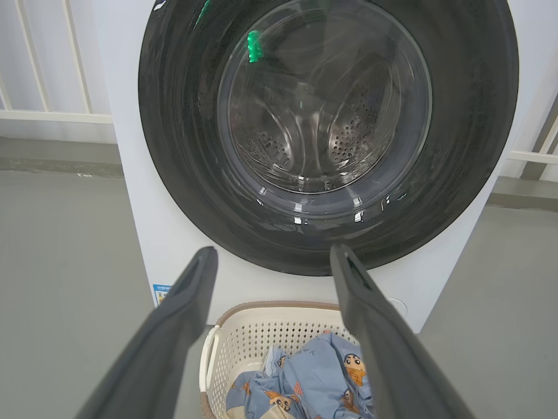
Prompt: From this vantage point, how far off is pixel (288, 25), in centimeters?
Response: 35.2 centimeters

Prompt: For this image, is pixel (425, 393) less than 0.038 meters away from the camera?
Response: nope

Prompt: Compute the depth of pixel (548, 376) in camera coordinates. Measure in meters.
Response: 0.583 meters

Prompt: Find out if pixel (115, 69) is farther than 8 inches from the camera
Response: yep

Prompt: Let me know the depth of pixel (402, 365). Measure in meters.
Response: 0.068 meters

